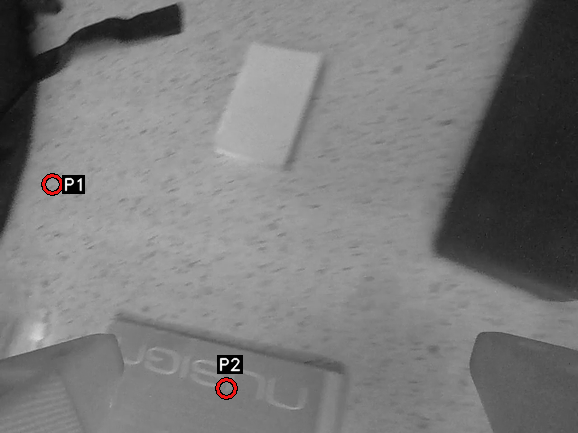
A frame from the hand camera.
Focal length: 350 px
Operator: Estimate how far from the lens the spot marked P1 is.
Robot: ~0.260 metres.
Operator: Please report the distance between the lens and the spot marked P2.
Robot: ~0.198 metres.
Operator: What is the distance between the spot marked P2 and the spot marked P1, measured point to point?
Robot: ~0.196 metres.
